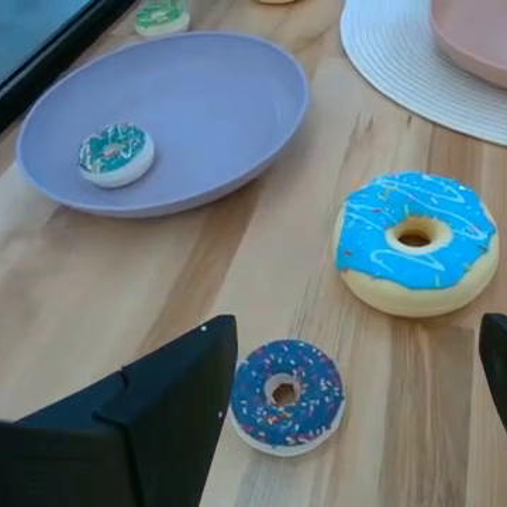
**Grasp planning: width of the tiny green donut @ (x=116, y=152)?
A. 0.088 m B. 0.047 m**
B

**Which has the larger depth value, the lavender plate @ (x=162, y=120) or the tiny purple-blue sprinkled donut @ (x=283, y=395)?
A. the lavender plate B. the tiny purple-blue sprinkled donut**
A

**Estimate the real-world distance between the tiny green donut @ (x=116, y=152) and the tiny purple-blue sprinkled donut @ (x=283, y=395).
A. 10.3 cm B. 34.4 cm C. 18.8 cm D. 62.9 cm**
C

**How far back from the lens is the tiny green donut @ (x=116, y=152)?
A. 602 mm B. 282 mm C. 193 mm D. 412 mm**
B

